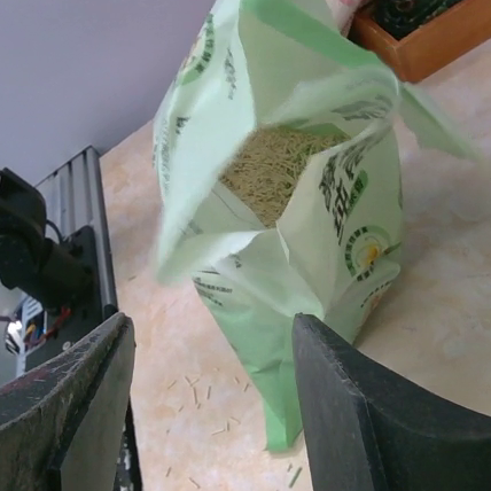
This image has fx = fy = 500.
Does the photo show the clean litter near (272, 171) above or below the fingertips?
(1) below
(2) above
2
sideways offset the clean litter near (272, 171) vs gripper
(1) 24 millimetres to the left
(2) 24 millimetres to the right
2
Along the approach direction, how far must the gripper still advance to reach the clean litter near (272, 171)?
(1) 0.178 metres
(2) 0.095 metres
2
